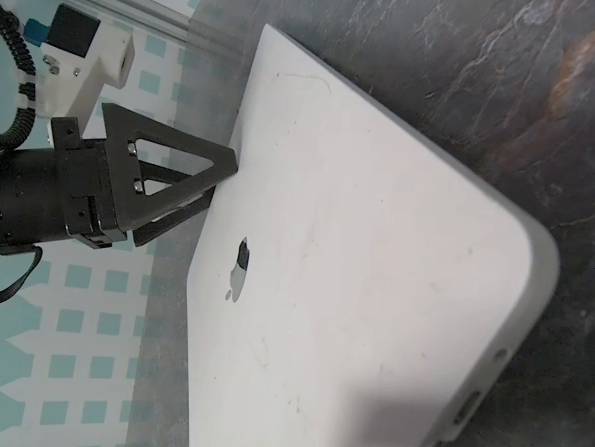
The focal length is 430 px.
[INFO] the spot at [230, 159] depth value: 31.0 centimetres
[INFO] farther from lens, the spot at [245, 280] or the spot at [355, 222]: The spot at [245, 280]
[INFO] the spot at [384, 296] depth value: 12.2 centimetres
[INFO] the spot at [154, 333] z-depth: 54.3 centimetres
